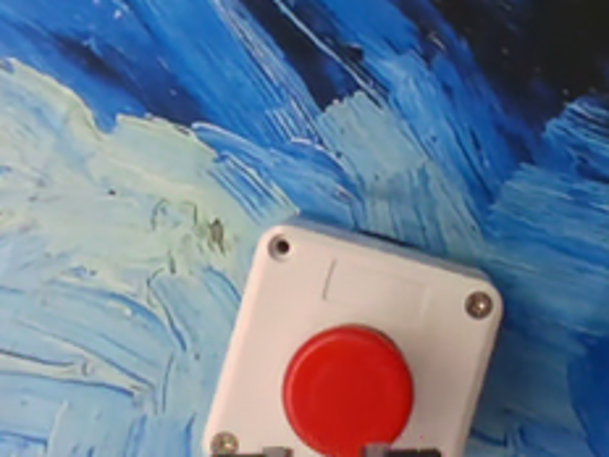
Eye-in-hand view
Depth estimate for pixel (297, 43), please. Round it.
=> 39 centimetres.
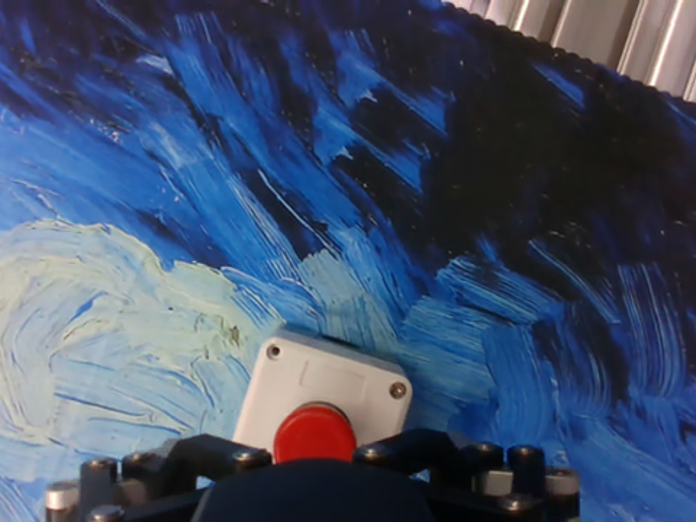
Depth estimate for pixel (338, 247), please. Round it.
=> 36 centimetres.
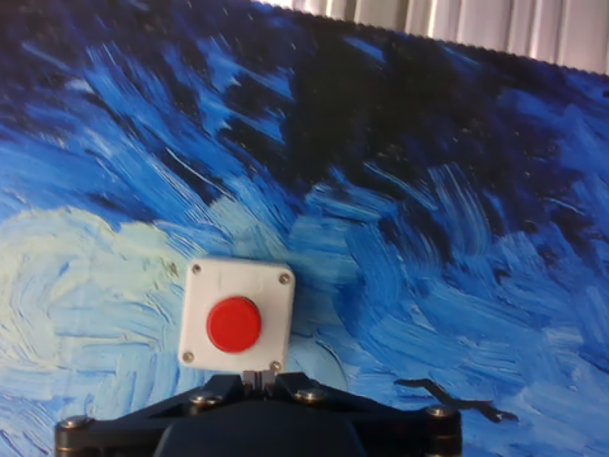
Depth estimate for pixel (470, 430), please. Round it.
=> 45 centimetres.
